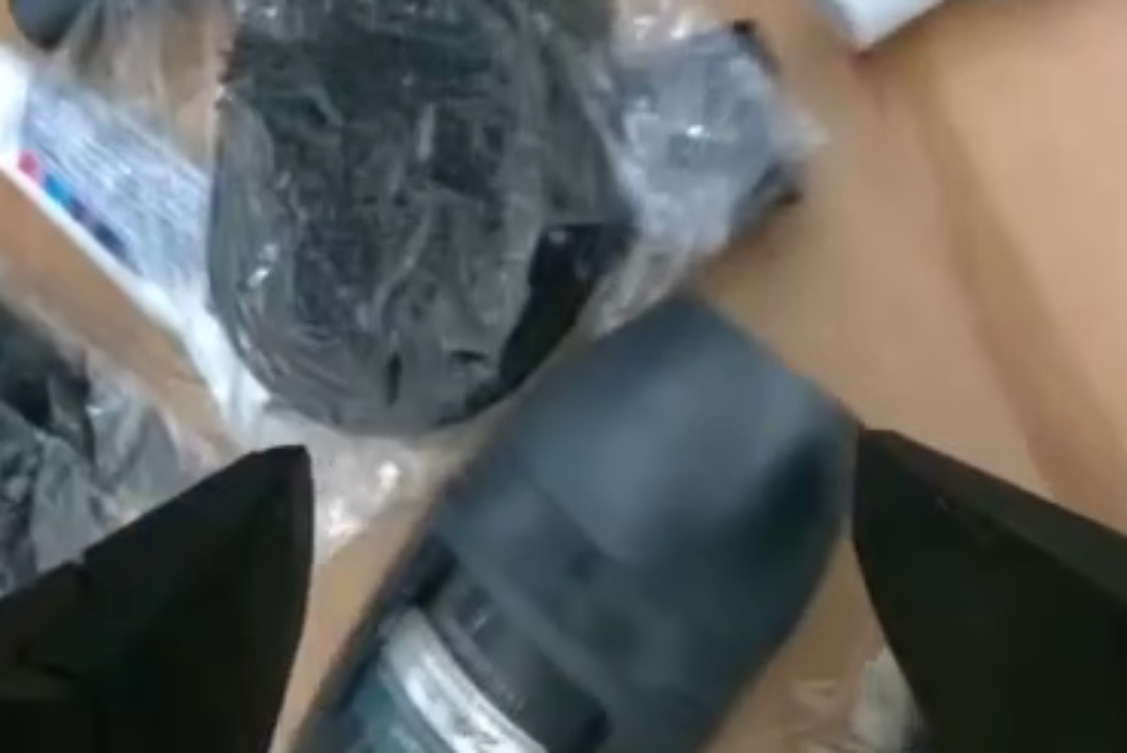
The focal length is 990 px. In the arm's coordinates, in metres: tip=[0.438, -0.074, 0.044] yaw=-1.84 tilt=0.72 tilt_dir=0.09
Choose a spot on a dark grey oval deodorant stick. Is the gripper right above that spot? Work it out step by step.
Dark grey oval deodorant stick: pixel (592, 599)
Where the gripper would land: (609, 488)
Gap right in the picture: about -0.002 m
Gap up in the picture: about -0.014 m
Picture right, in the arm's axes = (cos(yaw), sin(yaw)) = (cos(-1.84), sin(-1.84)) = (-0.266, -0.964)
Picture up, in the arm's axes = (-sin(yaw), cos(yaw)) = (0.964, -0.266)
Move = gap right * picture right + gap up * picture up = -0.002 * (-0.266, -0.964) + (-0.014) * (0.964, -0.266) = (-0.013, 0.006) m
Target = tip + move = (0.438, -0.074) + (-0.013, 0.006) = (0.425, -0.068) m
Length of the move = sqrt((-0.013)^2 + 0.006^2) = 0.014 m
Lined up (within 0.02 m)? 0.014 < 0.02, so yes
